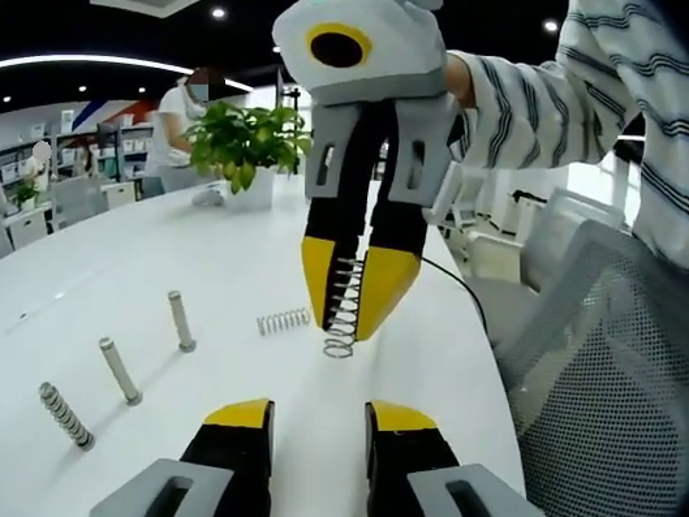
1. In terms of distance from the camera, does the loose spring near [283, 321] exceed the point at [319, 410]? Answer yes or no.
Yes.
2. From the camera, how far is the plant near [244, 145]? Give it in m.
0.64 m.
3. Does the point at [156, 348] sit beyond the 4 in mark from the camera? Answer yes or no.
Yes.
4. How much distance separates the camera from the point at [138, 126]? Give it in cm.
393 cm.
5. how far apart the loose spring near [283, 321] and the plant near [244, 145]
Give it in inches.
22 in.
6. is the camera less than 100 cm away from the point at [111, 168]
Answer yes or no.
No.
